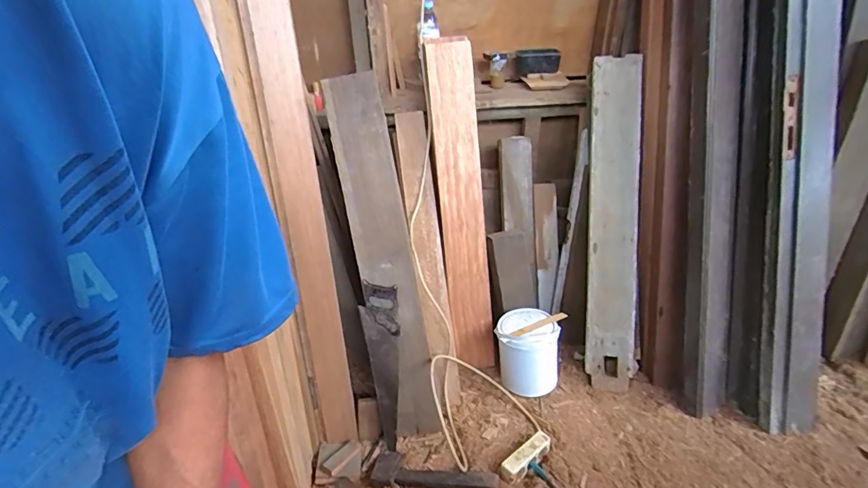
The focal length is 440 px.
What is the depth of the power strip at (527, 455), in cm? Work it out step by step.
Opposite edges: (502, 478), (549, 436)
Real span ≈ 16.2 cm
Span in pixels = sqrt((549 - 502)^2 + (478 - 436)^2) = 63 px
Distance from the camera = focal length * real span / span in pixels = 440 * 16.2 / 63 = 113.1 cm
